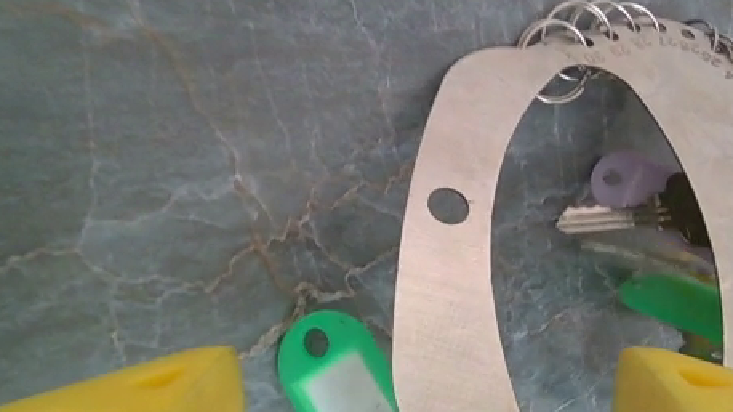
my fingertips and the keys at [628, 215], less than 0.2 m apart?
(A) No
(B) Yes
(B)
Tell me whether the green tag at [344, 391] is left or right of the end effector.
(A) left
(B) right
(A)
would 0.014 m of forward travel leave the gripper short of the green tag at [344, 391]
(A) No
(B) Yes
(B)
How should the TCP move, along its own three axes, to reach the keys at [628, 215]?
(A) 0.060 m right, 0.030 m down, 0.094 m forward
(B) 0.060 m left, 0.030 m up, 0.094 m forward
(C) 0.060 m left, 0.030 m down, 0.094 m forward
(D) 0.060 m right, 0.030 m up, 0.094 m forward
(A)
